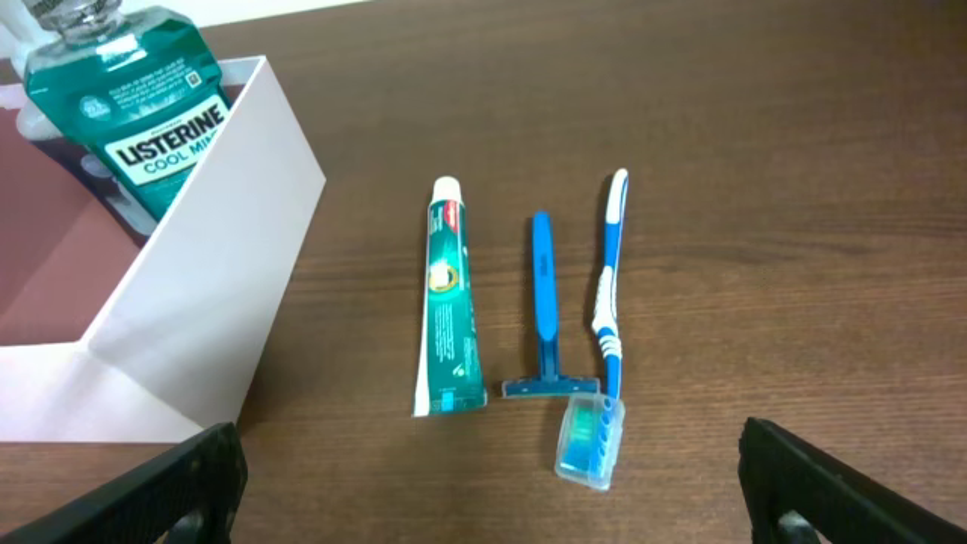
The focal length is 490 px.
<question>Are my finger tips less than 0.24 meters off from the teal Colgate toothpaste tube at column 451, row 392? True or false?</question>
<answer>True</answer>
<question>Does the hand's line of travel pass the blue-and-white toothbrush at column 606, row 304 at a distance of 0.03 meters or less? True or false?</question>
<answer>False</answer>
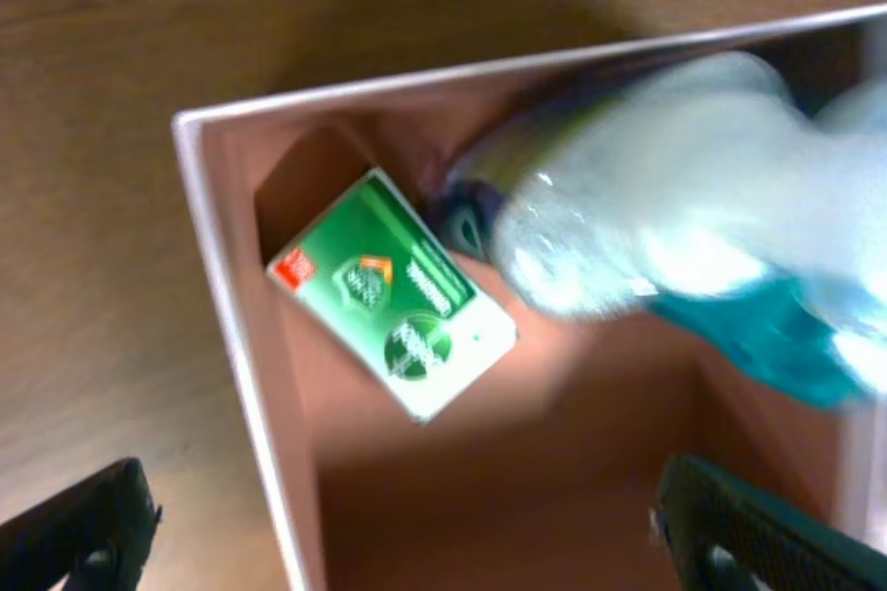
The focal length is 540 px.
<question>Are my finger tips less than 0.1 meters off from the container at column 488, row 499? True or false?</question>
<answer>False</answer>
